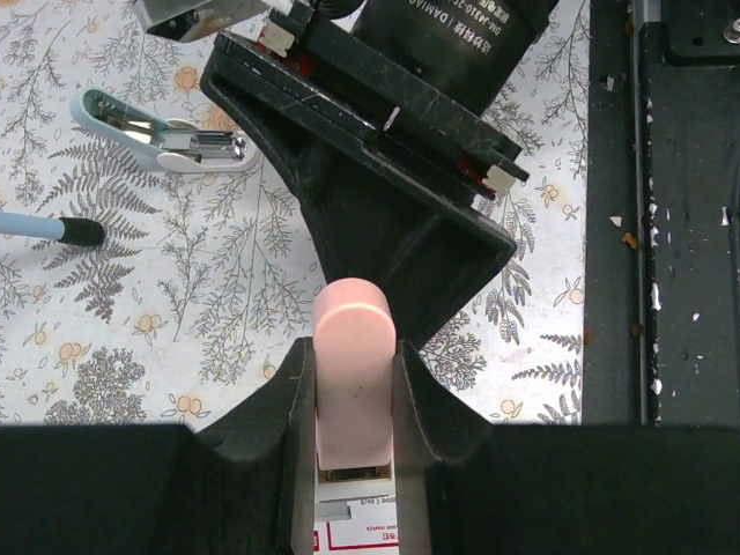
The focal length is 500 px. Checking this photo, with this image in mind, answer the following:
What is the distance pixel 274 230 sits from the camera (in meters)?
0.323

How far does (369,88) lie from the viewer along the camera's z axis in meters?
0.152

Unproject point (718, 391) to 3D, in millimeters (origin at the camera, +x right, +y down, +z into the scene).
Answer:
(180, 59, 253)

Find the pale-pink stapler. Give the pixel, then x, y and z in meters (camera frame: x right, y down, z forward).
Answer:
(352, 347), at (-0.005, 0.018, 0.130)

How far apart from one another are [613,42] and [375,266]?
263mm

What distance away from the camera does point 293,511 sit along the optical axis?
0.266 ft

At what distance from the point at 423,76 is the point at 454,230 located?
49 millimetres

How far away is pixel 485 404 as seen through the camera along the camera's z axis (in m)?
0.274

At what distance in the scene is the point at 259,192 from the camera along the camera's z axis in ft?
1.090

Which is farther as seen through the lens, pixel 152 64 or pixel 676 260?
pixel 152 64

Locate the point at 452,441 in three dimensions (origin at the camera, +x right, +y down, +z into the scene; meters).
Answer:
(0.012, 0.024, 0.073)

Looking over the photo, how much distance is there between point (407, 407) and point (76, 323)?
1.006 feet

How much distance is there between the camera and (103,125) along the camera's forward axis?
0.296 metres

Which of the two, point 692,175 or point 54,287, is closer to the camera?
point 692,175

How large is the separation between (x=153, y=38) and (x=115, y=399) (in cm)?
27.2

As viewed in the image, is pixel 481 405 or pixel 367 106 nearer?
pixel 367 106

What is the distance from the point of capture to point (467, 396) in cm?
27.7

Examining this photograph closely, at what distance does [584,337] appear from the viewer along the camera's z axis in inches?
10.82
